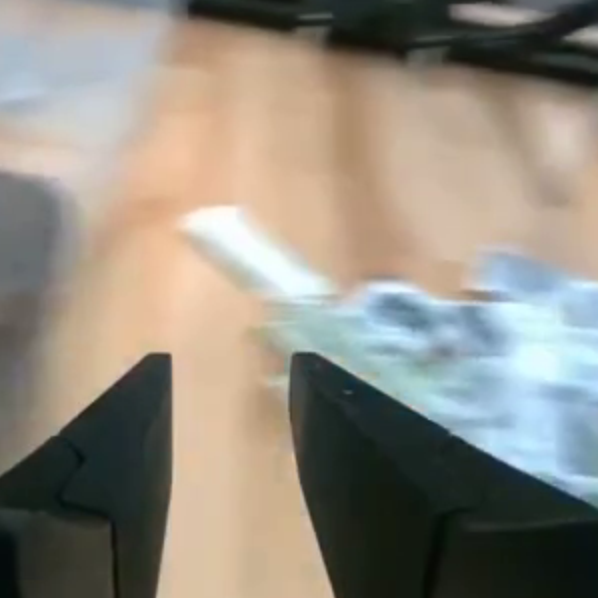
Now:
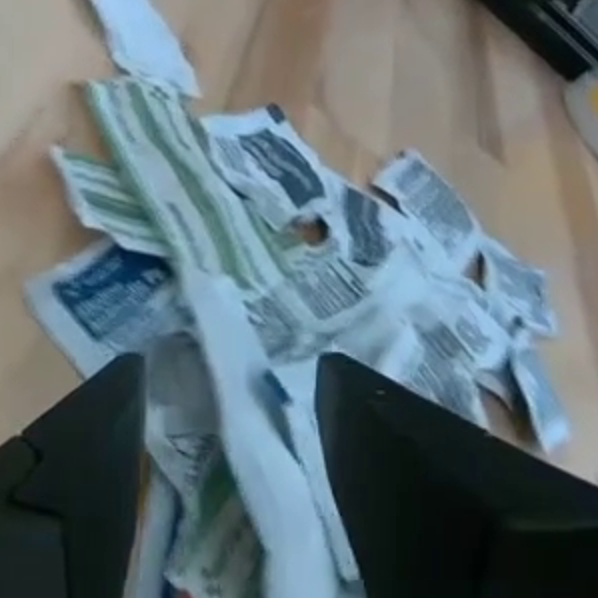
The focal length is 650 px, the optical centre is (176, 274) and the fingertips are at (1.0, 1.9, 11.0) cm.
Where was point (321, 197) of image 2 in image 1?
[437, 324]
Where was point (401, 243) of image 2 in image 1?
[509, 326]
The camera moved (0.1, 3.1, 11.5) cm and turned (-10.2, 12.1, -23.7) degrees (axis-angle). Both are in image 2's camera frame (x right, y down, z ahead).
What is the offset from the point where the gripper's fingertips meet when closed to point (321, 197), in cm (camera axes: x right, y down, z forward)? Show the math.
Same point in image 1: (437, 324)
Lens distortion: small
Without the rotation = (437, 324) rotated by (10.2, -12.1, 23.7) degrees = (274, 279)
Disparity in y = 279 - 197 = 82 px
Pixels from centre = 279 - 274 = 5 px
Depth = (focal length * move down - pixels from centre * move ahead) / disparity = (650 * 3.1 - 5 * 11.5) / 82 = (2015 - 57.5) / 82 = 1957.5 / 82 = 23.9 cm
Right of the camera = (x - centre x) * depth / focal length = (321 - 176) * 23.9 / 650 = 5.3 cm
Down from the camera = (y - centre y) * depth / focal length = (197 - 274) * 23.9 / 650 = -2.8 cm
Offset = (right, down, depth) - fingertips = (5.3, -2.8, 23.9) - (1.0, 1.9, 11.0) = (4.3, -4.7, 12.9) cm
Between the fingers? no
